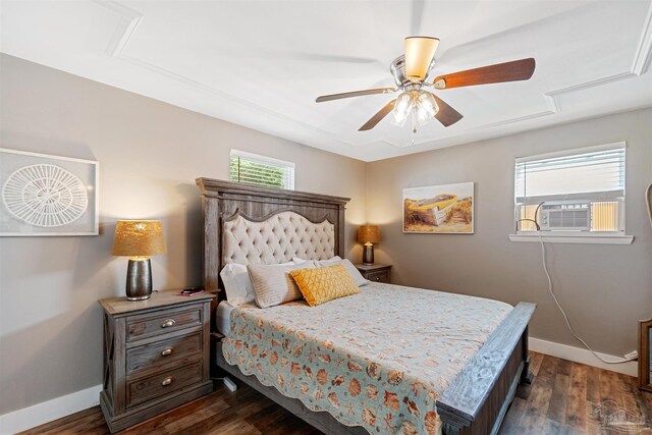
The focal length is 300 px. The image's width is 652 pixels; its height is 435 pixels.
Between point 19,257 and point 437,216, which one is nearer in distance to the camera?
point 19,257

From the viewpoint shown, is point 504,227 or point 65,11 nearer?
point 65,11

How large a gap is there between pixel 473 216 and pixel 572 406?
206cm

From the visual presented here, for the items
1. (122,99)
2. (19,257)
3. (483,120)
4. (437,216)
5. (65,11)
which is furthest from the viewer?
(437,216)

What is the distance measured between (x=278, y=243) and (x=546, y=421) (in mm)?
2680

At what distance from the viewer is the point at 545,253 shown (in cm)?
323

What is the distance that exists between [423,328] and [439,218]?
7.54 feet

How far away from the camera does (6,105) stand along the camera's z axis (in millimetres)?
1983

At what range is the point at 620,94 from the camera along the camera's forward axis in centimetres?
249

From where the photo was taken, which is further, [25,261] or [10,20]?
[25,261]

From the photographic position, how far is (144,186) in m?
2.58

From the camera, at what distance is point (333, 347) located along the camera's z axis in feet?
5.64

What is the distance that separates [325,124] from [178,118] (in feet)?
4.82

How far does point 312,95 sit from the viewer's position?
8.57 ft

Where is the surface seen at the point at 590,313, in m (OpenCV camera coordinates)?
(2.64, 0.95, 2.97)

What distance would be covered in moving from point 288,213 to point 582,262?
10.2 ft

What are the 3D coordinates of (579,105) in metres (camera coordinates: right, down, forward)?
(2.31, -1.02, 2.72)

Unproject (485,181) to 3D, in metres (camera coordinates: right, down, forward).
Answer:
(1.96, -0.44, 3.67)

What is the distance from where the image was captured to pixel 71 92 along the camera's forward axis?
2.24 m

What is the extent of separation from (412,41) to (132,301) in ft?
8.39

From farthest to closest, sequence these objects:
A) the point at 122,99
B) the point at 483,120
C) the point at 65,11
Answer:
the point at 483,120 → the point at 122,99 → the point at 65,11

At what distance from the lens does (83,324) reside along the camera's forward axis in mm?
2252

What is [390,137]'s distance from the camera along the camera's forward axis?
3.67 m
